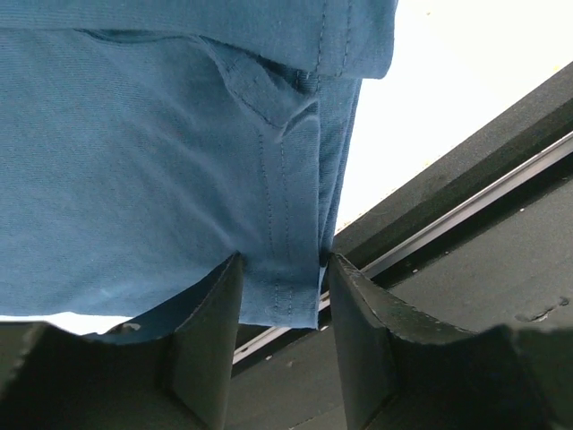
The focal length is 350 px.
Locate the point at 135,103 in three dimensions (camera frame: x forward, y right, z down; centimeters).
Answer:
(11.4, -5.0, -3.9)

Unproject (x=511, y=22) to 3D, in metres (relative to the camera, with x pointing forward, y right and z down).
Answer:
(0.091, 0.059, -0.052)

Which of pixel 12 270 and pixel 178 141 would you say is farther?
pixel 12 270

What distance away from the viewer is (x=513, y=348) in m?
0.032

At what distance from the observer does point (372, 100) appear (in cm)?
10.5

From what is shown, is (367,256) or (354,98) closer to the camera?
(354,98)

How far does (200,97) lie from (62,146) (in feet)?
0.180

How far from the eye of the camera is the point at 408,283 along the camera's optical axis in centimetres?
15.1

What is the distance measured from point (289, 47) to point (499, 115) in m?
0.067

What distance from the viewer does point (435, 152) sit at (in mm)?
115

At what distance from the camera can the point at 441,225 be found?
13.5 centimetres

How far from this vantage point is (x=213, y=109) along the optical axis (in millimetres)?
111

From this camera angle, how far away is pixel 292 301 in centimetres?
14.9

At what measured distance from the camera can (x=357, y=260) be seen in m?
0.148

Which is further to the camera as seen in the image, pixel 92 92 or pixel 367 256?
pixel 367 256

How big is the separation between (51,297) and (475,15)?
0.630ft

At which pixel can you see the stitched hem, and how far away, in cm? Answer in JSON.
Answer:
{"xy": [278, 296], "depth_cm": 14.9}

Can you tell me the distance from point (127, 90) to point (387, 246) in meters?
0.110
